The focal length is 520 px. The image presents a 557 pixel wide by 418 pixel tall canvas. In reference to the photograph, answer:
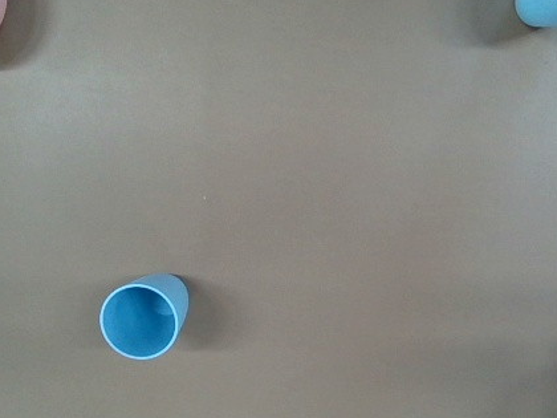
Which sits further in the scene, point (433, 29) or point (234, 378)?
point (234, 378)

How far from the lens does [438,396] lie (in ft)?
2.016

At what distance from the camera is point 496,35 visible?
0.572 meters

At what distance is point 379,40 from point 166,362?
0.453 metres

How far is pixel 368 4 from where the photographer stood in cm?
57.5

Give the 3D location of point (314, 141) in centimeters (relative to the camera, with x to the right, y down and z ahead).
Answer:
(4.2, -7.6, 59.1)

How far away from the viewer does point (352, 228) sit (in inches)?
23.58

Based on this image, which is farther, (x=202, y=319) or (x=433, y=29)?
(x=202, y=319)

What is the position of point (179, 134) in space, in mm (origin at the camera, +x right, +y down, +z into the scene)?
(-111, -83, 597)

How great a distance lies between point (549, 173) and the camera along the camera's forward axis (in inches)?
22.97

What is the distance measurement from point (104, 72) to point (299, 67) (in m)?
0.218

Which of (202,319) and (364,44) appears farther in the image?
(202,319)

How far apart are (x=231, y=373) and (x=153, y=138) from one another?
29.5cm

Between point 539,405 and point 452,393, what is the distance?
0.112 m

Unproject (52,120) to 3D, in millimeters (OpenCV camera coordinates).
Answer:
(-256, -100, 600)

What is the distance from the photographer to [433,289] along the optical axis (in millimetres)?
602

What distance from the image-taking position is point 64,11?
1.930 feet

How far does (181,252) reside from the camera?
609 mm

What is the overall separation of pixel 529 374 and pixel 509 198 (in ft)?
0.730

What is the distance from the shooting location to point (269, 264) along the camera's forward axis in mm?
607

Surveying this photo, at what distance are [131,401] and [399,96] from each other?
48.9 cm
